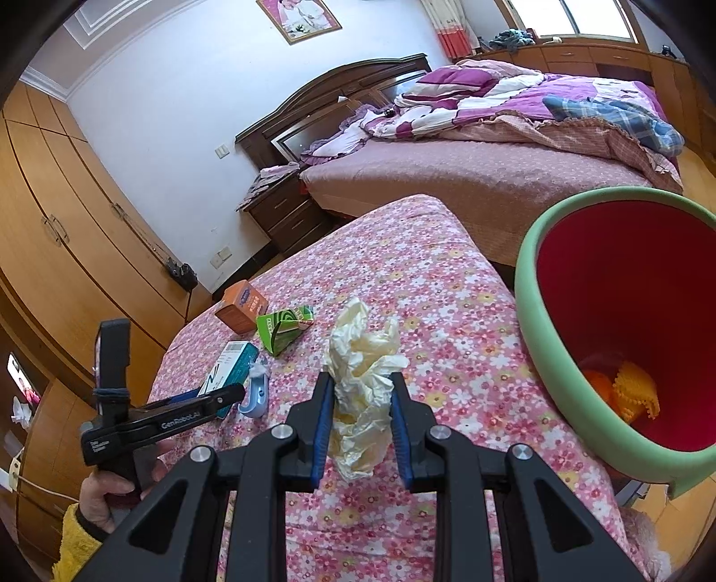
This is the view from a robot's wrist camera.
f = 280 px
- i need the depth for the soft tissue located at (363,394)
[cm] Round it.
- 12 cm
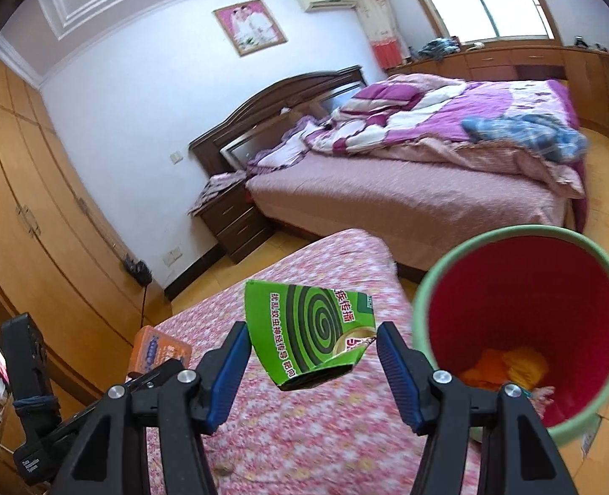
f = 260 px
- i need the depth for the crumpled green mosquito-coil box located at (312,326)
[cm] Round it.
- 12 cm
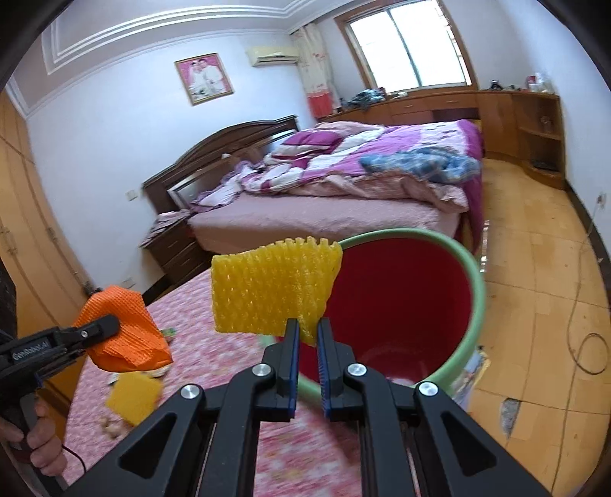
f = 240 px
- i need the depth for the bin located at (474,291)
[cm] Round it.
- 18 cm
